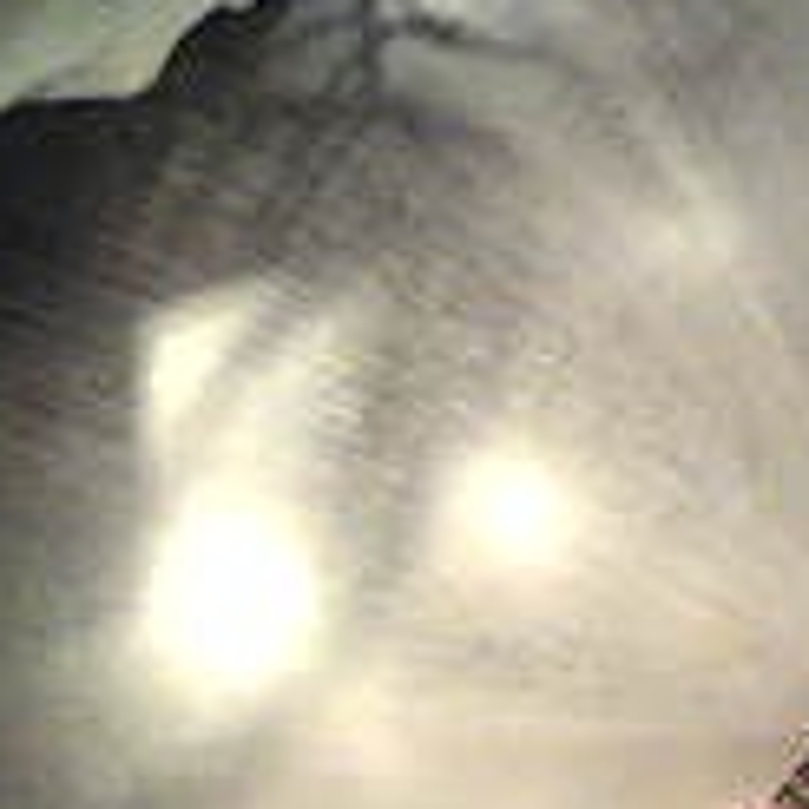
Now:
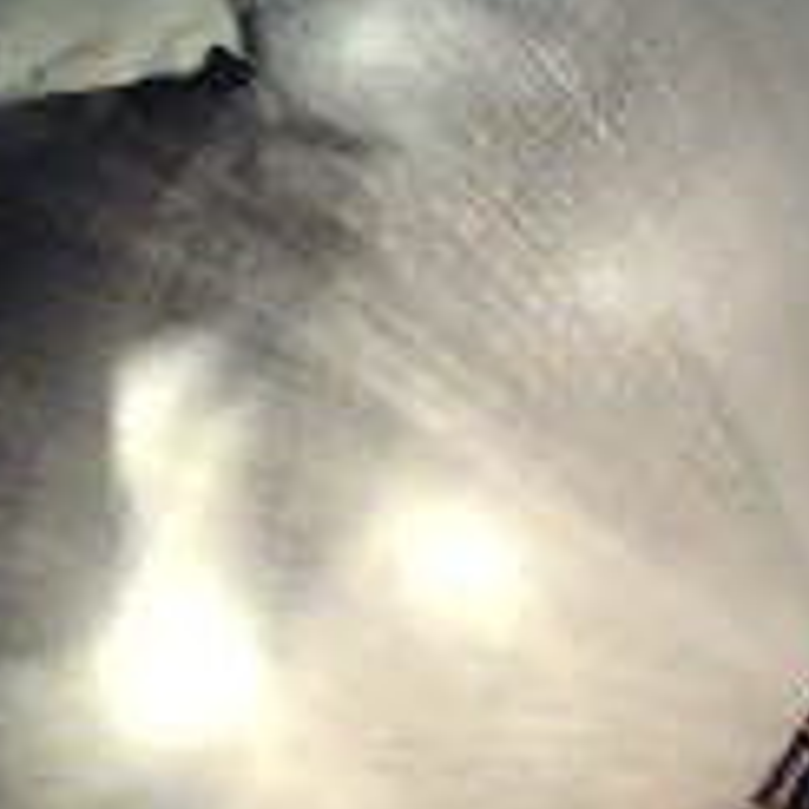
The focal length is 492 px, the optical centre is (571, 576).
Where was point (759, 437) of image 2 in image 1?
out of view
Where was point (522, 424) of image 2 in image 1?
[745, 232]
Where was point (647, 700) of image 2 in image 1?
[781, 585]
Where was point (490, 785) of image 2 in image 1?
[639, 643]
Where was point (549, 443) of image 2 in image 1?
[762, 260]
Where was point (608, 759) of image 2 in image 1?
[736, 645]
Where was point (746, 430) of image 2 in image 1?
out of view
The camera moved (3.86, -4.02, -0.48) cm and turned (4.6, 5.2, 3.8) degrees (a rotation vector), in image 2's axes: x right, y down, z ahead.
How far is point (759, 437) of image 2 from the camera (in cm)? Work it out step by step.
Match in image 1: out of view, so can't triangulate
Estimated depth ≈ 18.6 cm
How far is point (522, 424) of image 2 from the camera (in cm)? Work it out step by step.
Match in image 1: (745, 232)
Lens distortion: too large to triangulate
Estimated depth ≈ 11.3 cm
